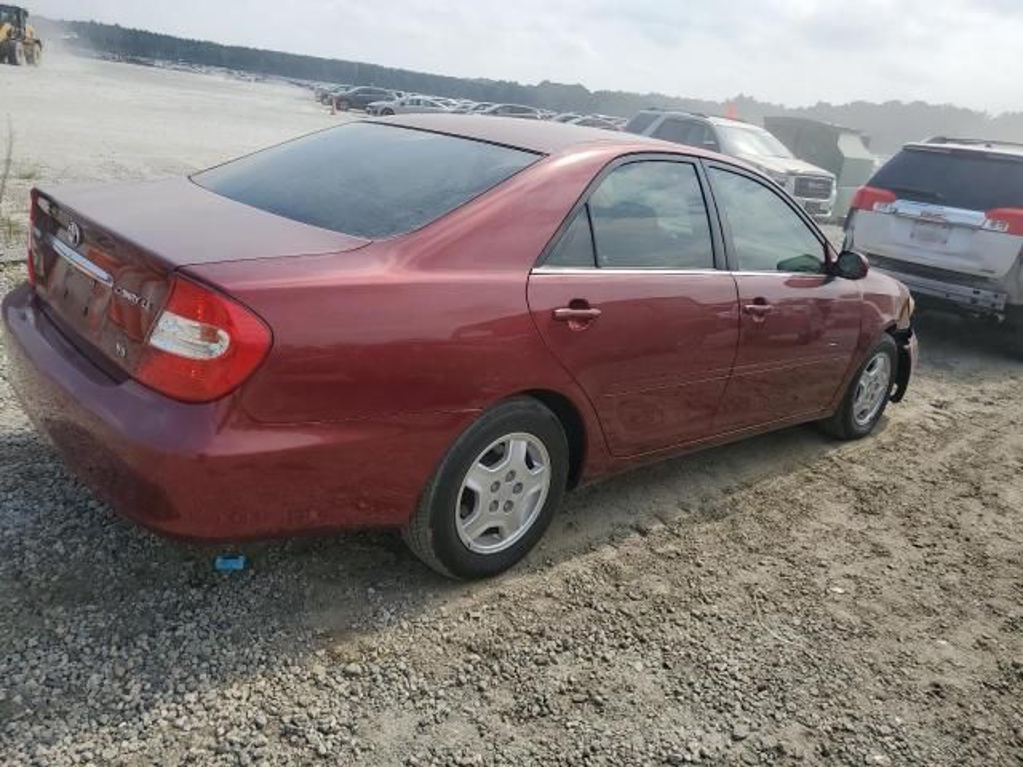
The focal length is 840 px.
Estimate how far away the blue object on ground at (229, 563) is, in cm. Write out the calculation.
Edge pixels: (213, 563), (246, 563)
Physical size ≈ 11.5 cm
Apparent size = 246 - 213 = 33 px
Depth = focal length · physical size / apparent size = 840 · 11.5 / 33 = 292.7 cm
